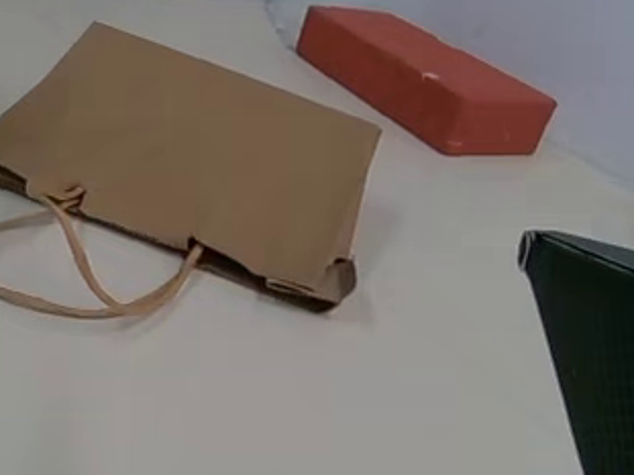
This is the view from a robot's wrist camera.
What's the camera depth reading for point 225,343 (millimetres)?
~332 millimeters.
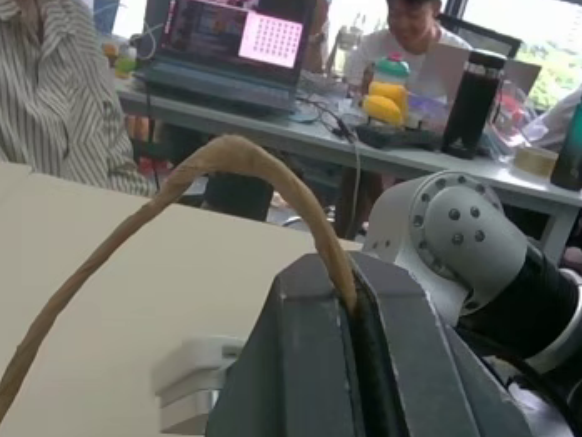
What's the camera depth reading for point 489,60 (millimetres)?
~1224 millimeters.
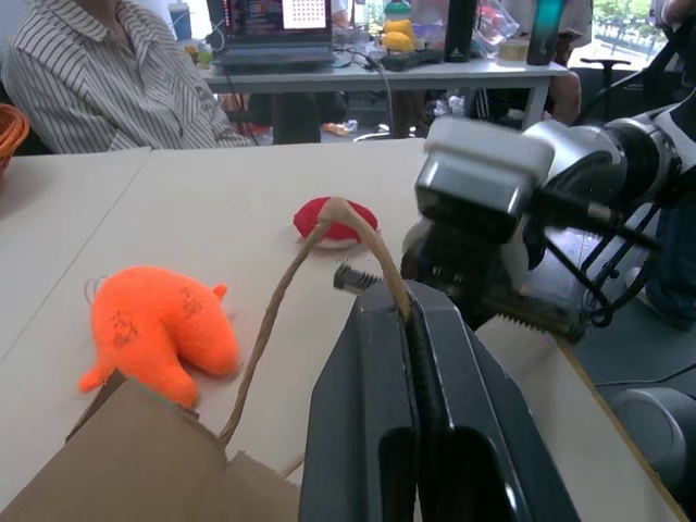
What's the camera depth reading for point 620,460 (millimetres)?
~257 millimeters.
